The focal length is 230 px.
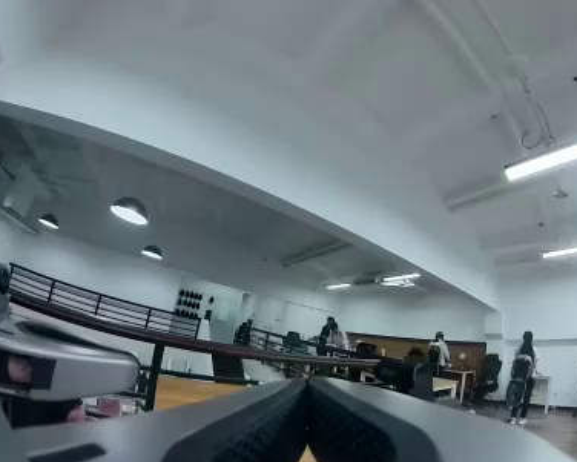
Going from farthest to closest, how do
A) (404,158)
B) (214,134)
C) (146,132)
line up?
1. (404,158)
2. (214,134)
3. (146,132)

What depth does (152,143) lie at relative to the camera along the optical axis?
1.50 meters

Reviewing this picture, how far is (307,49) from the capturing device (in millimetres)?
2101

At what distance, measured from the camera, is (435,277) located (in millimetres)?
2602

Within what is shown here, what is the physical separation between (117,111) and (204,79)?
78.9 cm

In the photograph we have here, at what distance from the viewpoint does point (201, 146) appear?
5.471 ft

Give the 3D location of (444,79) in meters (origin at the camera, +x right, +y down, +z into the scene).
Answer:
(1.495, -1.568, 1.855)

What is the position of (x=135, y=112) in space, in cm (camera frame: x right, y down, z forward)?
(-111.8, -88.7, 149.9)

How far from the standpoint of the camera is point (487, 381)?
9.469 feet

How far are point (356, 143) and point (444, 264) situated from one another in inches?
77.57

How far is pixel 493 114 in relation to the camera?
1861 mm

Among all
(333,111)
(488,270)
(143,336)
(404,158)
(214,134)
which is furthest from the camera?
(488,270)

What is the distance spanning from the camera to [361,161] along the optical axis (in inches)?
97.00

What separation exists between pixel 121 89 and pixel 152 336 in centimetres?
179.7

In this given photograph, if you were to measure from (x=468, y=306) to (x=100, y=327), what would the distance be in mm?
5577

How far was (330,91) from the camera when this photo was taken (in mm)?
2516

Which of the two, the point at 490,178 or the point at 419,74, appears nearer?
the point at 419,74

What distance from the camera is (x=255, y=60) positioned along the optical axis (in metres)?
2.16

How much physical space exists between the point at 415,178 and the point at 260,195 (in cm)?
223.9

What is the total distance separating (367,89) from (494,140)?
1604 mm

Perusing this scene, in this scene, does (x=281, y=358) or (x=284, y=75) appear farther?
(x=284, y=75)

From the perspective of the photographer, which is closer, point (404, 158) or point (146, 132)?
point (146, 132)

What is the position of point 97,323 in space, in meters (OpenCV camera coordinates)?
(-1.118, 0.492, 1.080)
